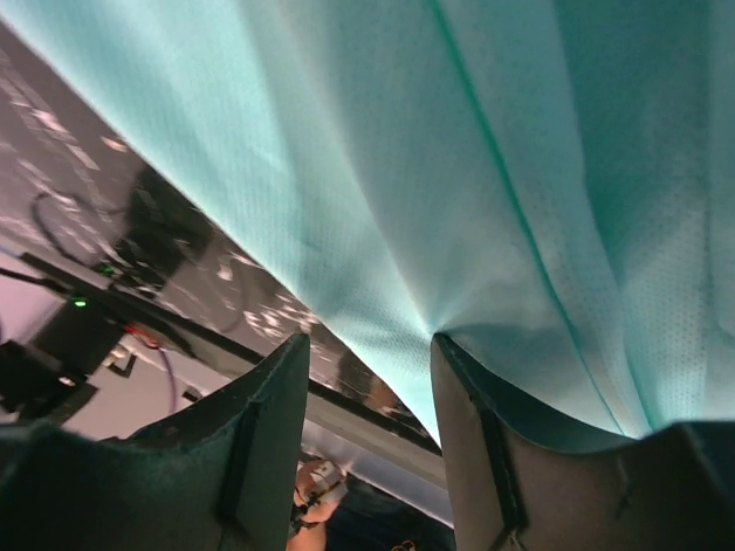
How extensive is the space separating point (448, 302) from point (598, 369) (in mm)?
43

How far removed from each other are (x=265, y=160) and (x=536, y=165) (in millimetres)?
69

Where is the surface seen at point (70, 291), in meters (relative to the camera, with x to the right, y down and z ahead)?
(-0.286, 0.016, 0.442)

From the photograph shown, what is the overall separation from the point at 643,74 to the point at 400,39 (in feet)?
0.12

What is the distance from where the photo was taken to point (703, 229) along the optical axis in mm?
77

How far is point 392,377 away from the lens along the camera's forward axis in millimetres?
185

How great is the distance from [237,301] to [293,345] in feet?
0.38

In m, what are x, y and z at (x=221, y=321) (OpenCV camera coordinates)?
(-0.092, 0.029, 0.292)

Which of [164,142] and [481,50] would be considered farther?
[164,142]

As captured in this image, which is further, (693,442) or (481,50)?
(481,50)

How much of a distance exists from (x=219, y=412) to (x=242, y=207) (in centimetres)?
7.5

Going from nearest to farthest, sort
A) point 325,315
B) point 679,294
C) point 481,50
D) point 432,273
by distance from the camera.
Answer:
point 481,50, point 679,294, point 432,273, point 325,315

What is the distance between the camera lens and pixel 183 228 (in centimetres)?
18.4

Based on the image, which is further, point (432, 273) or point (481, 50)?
point (432, 273)

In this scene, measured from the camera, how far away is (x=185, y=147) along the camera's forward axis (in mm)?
128

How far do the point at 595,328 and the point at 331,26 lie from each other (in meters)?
0.09

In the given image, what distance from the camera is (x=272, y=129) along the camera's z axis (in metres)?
0.11

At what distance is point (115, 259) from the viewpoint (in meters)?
0.29

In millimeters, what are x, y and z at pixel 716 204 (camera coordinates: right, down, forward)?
(56, -11, 72)

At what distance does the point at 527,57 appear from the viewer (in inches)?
2.63

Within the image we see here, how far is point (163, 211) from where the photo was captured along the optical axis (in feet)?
0.58

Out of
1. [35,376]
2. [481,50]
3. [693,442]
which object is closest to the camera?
[693,442]

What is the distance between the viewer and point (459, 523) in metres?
0.10
